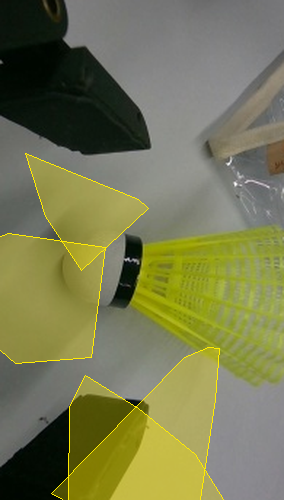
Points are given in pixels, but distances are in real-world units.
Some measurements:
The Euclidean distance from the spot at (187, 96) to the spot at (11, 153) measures 9.0 cm.
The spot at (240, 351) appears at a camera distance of 10.7 cm.
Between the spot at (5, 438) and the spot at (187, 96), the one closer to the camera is the spot at (5, 438).
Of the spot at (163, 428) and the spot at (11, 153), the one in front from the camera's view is the spot at (11, 153).
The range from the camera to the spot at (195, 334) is 10.9 cm.
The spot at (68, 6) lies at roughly 12.2 cm from the camera.
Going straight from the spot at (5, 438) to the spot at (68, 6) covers 16.0 cm.
